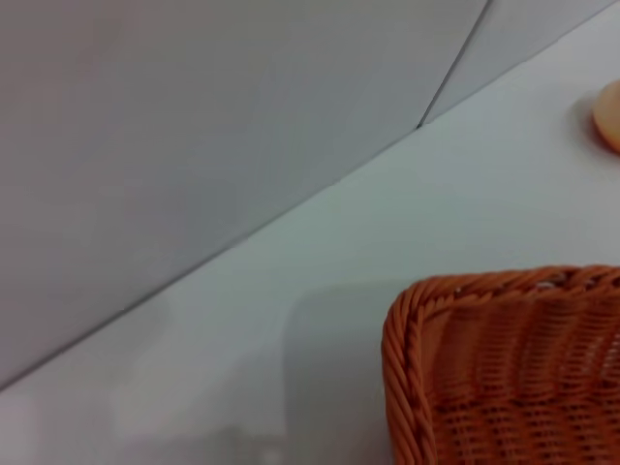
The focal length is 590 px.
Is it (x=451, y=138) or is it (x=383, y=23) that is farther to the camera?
(x=451, y=138)

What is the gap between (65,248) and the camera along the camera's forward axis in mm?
229

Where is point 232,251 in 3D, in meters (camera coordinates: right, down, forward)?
(-0.041, 0.010, 0.342)

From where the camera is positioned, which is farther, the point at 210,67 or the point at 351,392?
the point at 351,392

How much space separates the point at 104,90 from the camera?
17.9 centimetres

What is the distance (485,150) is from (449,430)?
198mm

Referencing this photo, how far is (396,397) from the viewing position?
22.5 cm

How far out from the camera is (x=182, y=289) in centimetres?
32.5

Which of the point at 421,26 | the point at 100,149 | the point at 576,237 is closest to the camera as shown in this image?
the point at 100,149

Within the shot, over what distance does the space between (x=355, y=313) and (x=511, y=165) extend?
16.4cm

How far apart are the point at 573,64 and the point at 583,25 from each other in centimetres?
5.2

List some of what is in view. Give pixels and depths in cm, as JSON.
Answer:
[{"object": "orange basket", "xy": [504, 368], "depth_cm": 31.2}, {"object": "egg yolk pastry", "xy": [610, 116], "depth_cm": 42.0}]

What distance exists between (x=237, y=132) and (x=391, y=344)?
0.108 m

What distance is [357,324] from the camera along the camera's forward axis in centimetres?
33.3

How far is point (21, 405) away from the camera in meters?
0.284

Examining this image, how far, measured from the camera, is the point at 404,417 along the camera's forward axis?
221 millimetres

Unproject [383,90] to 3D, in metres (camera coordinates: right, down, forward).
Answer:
(0.043, -0.078, 0.317)

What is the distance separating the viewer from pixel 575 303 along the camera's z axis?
11.51 inches
